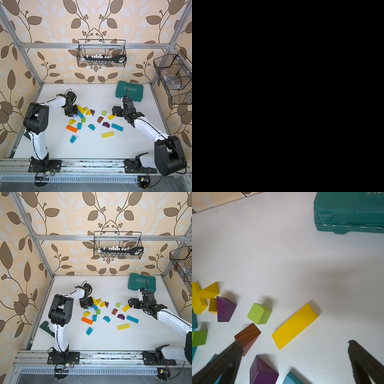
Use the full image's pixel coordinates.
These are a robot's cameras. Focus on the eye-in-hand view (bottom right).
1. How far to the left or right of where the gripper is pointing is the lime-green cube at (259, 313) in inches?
Left 2.7 inches
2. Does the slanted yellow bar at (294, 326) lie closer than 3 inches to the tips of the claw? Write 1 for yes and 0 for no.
0
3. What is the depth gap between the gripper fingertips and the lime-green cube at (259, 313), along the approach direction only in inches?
Around 4.0 inches
